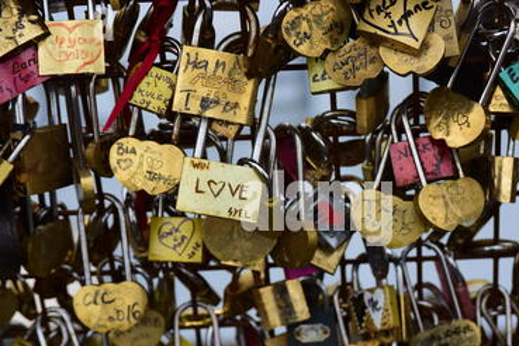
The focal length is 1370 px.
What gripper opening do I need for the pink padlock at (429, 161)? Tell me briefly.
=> The true width of the pink padlock at (429, 161) is 3.4 centimetres.
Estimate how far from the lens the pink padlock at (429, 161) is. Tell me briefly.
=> From the lens, the pink padlock at (429, 161) is about 77.7 centimetres away.
